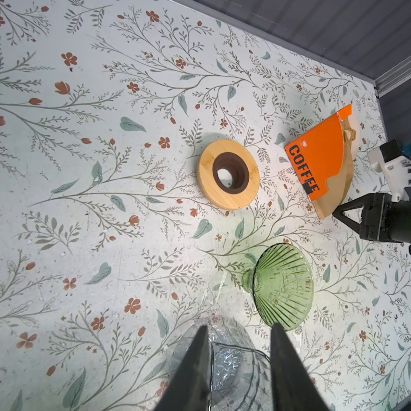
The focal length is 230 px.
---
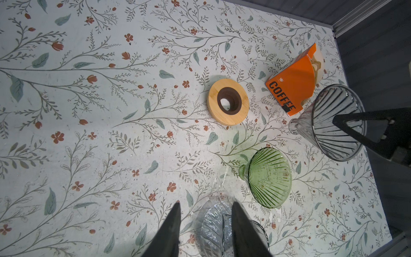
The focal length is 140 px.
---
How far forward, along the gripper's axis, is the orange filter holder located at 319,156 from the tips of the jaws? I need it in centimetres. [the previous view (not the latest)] 32.2 cm forward.
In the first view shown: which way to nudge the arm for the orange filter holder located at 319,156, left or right I'm going with right.
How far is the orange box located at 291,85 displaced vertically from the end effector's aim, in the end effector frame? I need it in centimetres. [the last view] Move 2.1 cm up.
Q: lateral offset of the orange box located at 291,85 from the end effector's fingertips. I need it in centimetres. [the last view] 20.9 cm right, approximately.
